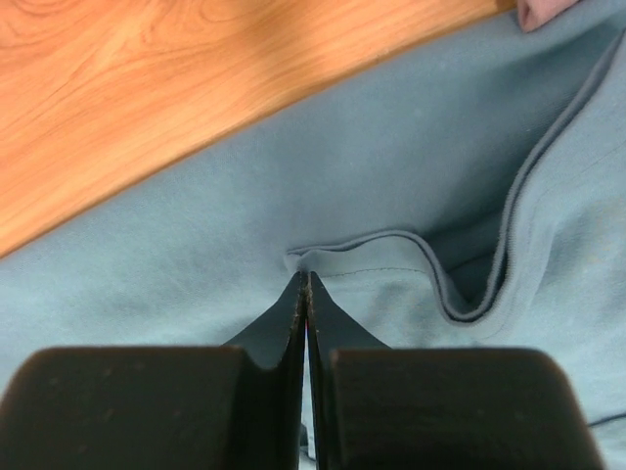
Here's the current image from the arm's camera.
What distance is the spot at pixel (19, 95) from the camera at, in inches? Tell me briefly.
Maybe 5.3 inches.

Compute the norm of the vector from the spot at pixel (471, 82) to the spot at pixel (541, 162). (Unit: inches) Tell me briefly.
Around 1.5 inches.

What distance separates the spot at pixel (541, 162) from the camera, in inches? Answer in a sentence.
Its depth is about 4.1 inches.

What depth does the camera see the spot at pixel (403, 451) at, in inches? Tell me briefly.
Around 1.1 inches.

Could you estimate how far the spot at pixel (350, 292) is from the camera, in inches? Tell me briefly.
6.2 inches from the camera.

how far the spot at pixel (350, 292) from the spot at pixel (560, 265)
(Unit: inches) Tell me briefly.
Straight line: 3.1 inches.

